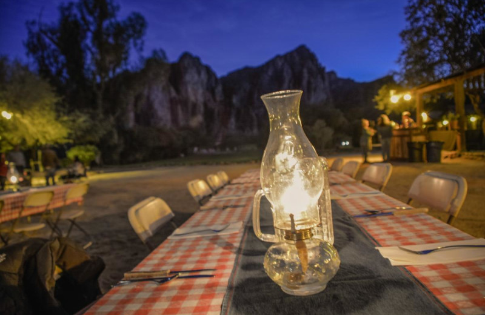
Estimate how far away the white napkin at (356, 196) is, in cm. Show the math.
Opposite edges: (330, 197), (382, 193)
Physical span across the line of sight ≈ 37.2 cm
Apparent span = √((382 - 330)² + (197 - 193)²) = 52 px
Focal length ≈ 290 px
Distance from the camera = focal length · physical span / apparent span = 290 · 37.2 / 52 = 207.5 cm
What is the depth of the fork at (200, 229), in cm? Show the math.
Opposite edges: (172, 233), (227, 228)
Physical span across the line of sight ≈ 29.0 cm
Apparent span = √((227 - 172)² + (233 - 228)²) = 55 px
Distance from the camera = focal length · physical span / apparent span = 290 · 29.0 / 55 = 152.9 cm
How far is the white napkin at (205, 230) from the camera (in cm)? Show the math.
Opposite edges: (170, 234), (242, 226)
Physical span across the line of sight ≈ 38.4 cm
Apparent span = √((242 - 170)² + (234 - 226)²) = 72 px
Distance from the camera = focal length · physical span / apparent span = 290 · 38.4 / 72 = 154.7 cm
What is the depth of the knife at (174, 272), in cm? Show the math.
Opposite edges: (123, 276), (215, 270)
Physical span across the line of sight ≈ 33.1 cm
Apparent span = √((215 - 123)² + (276 - 270)²) = 92 px
Distance from the camera = focal length · physical span / apparent span = 290 · 33.1 / 92 = 104.3 cm
